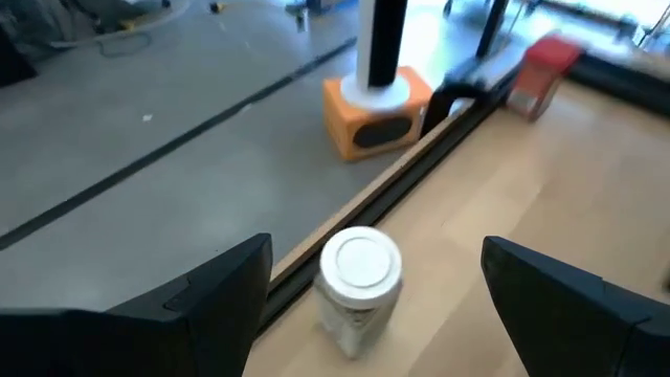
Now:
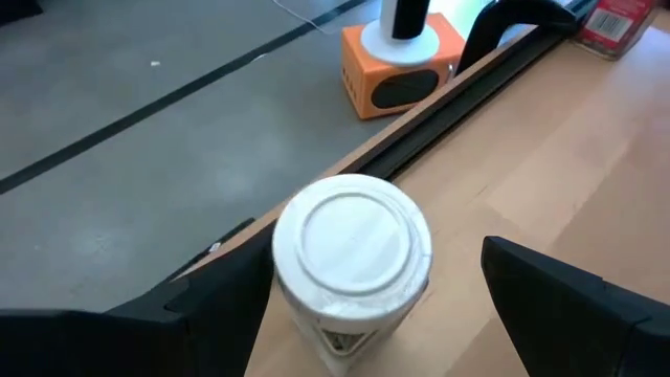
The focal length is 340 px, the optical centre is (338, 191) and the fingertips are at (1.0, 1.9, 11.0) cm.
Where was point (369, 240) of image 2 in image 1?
[369, 260]
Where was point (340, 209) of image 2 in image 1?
[353, 246]
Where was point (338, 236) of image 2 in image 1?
[353, 259]
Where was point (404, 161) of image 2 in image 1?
[385, 209]
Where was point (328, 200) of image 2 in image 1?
[346, 242]
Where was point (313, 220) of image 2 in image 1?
[340, 252]
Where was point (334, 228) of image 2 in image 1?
[351, 256]
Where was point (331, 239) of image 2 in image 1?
[350, 261]
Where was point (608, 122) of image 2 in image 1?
[528, 170]
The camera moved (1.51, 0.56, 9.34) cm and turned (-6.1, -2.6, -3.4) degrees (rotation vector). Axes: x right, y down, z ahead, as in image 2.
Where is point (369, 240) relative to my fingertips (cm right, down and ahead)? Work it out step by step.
In image 1: (369, 260)
Lens distortion: small, but the shift is too small to rely on once the turn is undone
Depth ≈ 9.3 cm
Right of the camera = (x - centre x) * depth / focal length = (369 - 338) * 9.3 / 340 = 0.8 cm
Down from the camera = (y - centre y) * depth / focal length = (240 - 191) * 9.3 / 340 = 1.3 cm
Offset = (right, down, depth) - fingertips = (0.8, 1.3, 9.3) - (1.0, 1.9, 11.0) = (-0.2, -0.6, -1.7) cm
Between the fingers? maybe
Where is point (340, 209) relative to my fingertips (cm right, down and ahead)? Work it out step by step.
In image 1: (353, 246)
Lens distortion: small
Corrected for the turn = (353, 246) rotated by (6.1, 2.6, 3.4) degrees = (366, 211)
Disparity in x = 366 - 340 = 26 px
Pixels from centre = 366 - 338 = 28 px
Depth = (focal length * move right - pixels from centre * move ahead) / disparity = (340 * 1.51 - 28 * 9.34) / 26 = (513.4 - 261.52) / 26 = 251.88 / 26 = 9.7 cm
Right of the camera = (x - centre x) * depth / focal length = (340 - 338) * 9.7 / 340 = 0.1 cm
Down from the camera = (y - centre y) * depth / focal length = (209 - 191) * 9.7 / 340 = 0.5 cm
Offset = (right, down, depth) - fingertips = (0.1, 0.5, 9.7) - (1.0, 1.9, 11.0) = (-0.9, -1.4, -1.3) cm
Between the fingers? maybe
